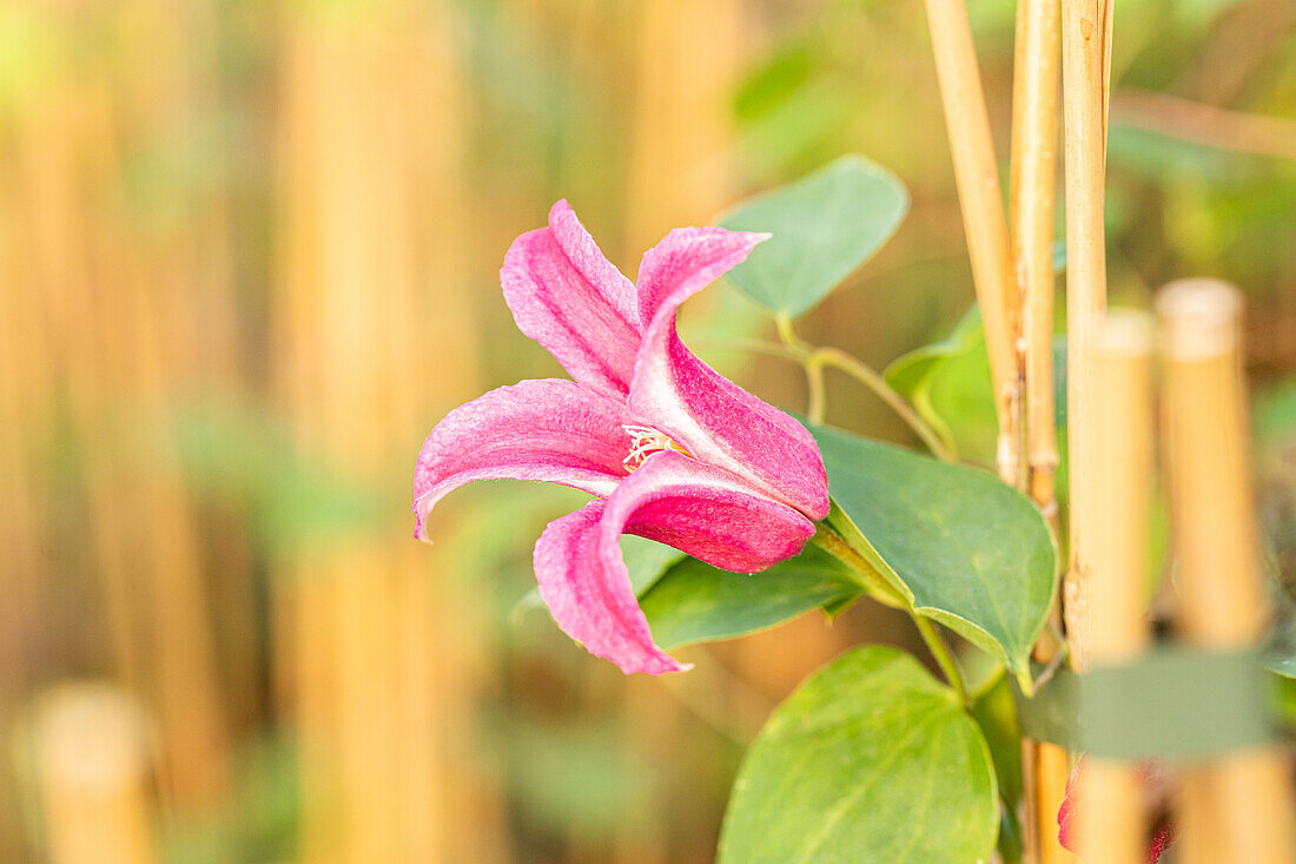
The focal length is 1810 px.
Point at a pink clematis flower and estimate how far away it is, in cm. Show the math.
Pixel: (627, 430)
Opposite edges: (557, 205), (682, 668)
Size in pixels = √((682 - 557)² + (668 - 205)²) = 480 px
Actual size ≈ 5.2 cm
Distance from the camera = focal length · actual size / size in pixels = 1810 · 5.2 / 480 = 19.6 cm
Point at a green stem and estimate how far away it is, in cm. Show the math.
Pixel: (877, 580)
Opposite edges: (819, 523), (970, 704)
Size in pixels = √((970 - 819)² + (704 - 523)²) = 236 px
Actual size ≈ 2.7 cm
Distance from the camera = focal length · actual size / size in pixels = 1810 · 2.7 / 236 = 20.7 cm
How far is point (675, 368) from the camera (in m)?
0.191
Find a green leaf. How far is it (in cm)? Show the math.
Pixel: (866, 772)
Opposite edges: (731, 798), (987, 749)
Size in pixels = √((987 - 731)² + (798 - 749)²) = 261 px
Actual size ≈ 3.1 cm
Distance from the camera = focal length · actual size / size in pixels = 1810 · 3.1 / 261 = 21.5 cm
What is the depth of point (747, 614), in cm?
21.6
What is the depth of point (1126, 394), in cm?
15.0
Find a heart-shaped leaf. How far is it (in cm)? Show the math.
Pixel: (947, 540)
Opposite edges: (811, 428), (1044, 622)
Size in pixels = √((1044 - 811)² + (622 - 428)²) = 303 px
Actual size ≈ 3.4 cm
Distance from the camera = focal length · actual size / size in pixels = 1810 · 3.4 / 303 = 20.3 cm
